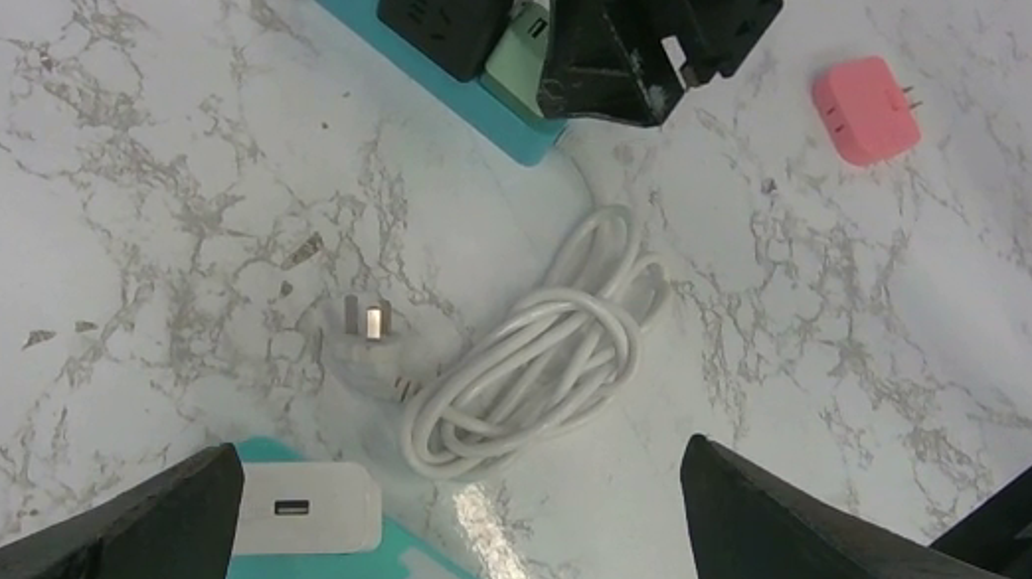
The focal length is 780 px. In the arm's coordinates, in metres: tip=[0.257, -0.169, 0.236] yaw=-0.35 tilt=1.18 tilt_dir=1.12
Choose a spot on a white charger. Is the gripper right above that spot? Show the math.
White charger: at (301, 506)
Going straight down, the gripper lands at: (376, 523)
Gap right in the picture ~ -0.026 m
Gap up in the picture ~ 0.005 m
Picture right, in the arm's axes = (cos(yaw), sin(yaw)) = (cos(-0.35), sin(-0.35)) = (0.939, -0.343)
Picture up, in the arm's axes = (-sin(yaw), cos(yaw)) = (0.343, 0.939)
Move = gap right * picture right + gap up * picture up = -0.026 * (0.939, -0.343) + 0.005 * (0.343, 0.939) = (-0.023, 0.014) m
Goal = tip + move = (0.257, -0.169) + (-0.023, 0.014) = (0.234, -0.155) m
Distance to move = sqrt((-0.023)**2 + 0.014**2) = 0.027 m
Lined up (within 0.02 m)? 0.027 >= 0.02, so no
